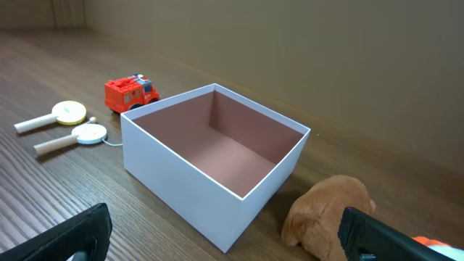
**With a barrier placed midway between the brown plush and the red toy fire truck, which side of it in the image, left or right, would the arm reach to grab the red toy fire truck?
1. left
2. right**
1

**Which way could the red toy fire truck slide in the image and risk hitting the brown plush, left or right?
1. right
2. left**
1

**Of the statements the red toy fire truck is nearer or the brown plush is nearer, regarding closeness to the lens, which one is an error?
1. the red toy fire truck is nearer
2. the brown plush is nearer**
1

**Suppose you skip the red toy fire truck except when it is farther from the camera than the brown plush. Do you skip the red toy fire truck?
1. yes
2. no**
2

